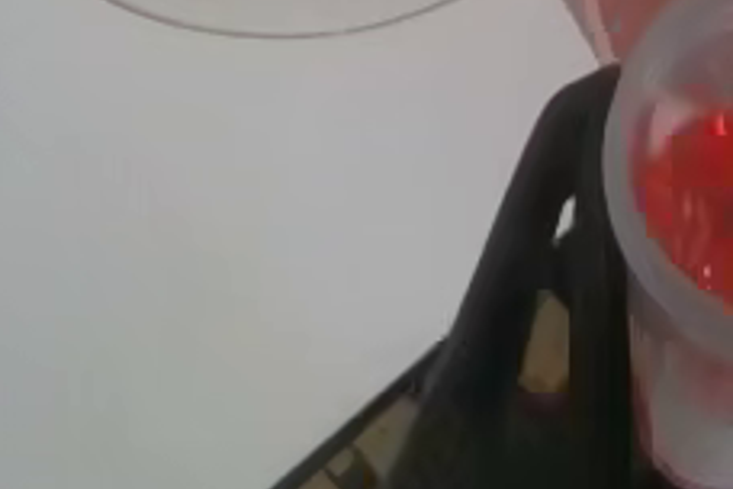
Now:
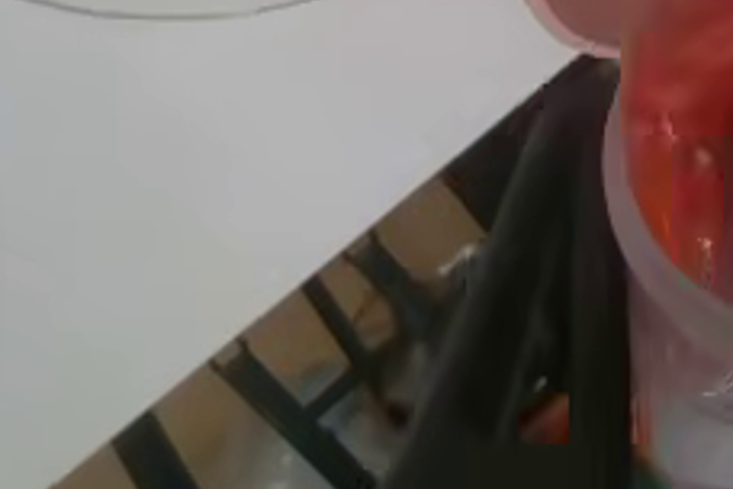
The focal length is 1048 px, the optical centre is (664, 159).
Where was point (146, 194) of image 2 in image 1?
[261, 279]
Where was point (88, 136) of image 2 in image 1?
[209, 221]
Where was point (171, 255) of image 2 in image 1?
[286, 341]
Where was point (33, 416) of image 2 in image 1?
out of view
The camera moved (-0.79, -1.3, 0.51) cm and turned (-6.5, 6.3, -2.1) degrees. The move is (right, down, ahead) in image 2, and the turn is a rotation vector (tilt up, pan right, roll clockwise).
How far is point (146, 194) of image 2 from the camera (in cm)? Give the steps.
Same point in image 1: (261, 279)
Lens distortion: small
With the camera's turn undone = (261, 279) rotated by (6.5, -6.3, 2.1) degrees = (123, 145)
Disparity in y = 145 - 194 = -49 px
Pixels from centre = 145 - 159 = -14 px
Depth = (focal length · move down - pixels from centre · move ahead) / disparity = (1048 · (-1.3) - (-14) · 0.51) / (-49) = (-1362.4 - (-7.14)) / (-49) = -1355.26 / (-49) = 27.7 cm
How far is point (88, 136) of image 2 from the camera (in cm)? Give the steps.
Same point in image 1: (209, 221)
Lens distortion: small
With the camera's turn undone = (209, 221) rotated by (6.5, -6.3, 2.1) degrees = (64, 82)
Disparity in y = 82 - 136 = -54 px
Pixels from centre = 82 - 159 = -77 px
Depth = (focal length · move down - pixels from centre · move ahead) / disparity = (1048 · (-1.3) - (-77) · 0.51) / (-54) = (-1362.4 - (-39.27)) / (-54) = -1323.13 / (-54) = 24.5 cm
